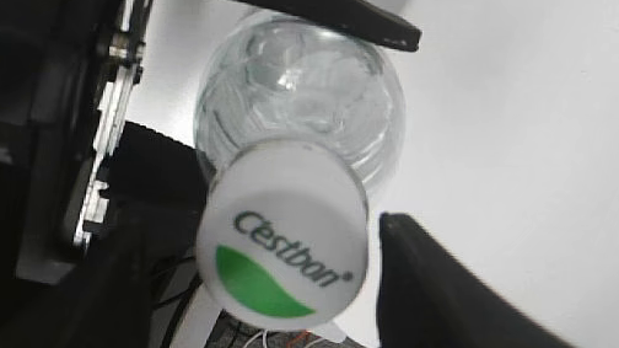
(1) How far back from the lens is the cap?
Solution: roughly 4.0 in
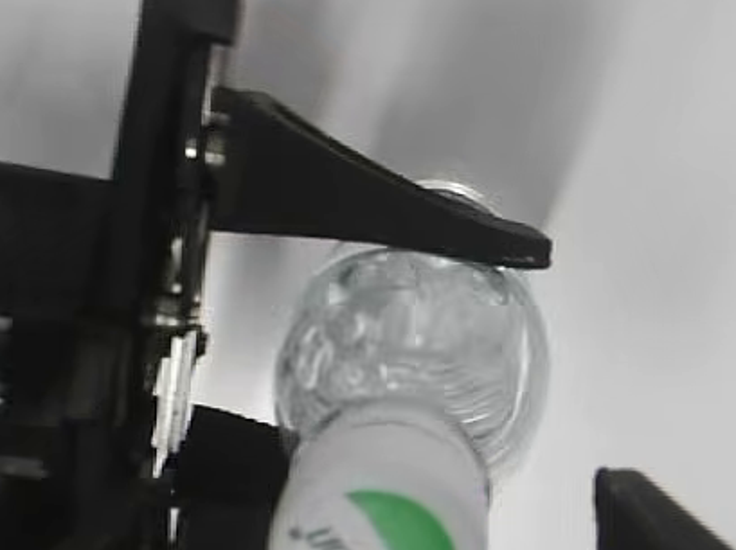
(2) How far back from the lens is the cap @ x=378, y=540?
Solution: roughly 4.7 in
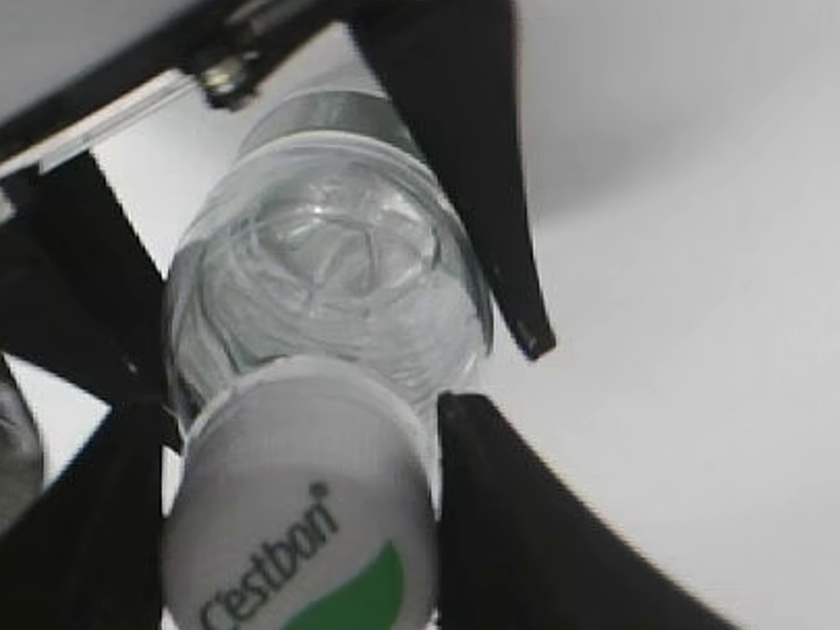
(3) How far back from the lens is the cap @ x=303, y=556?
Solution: roughly 4.1 in
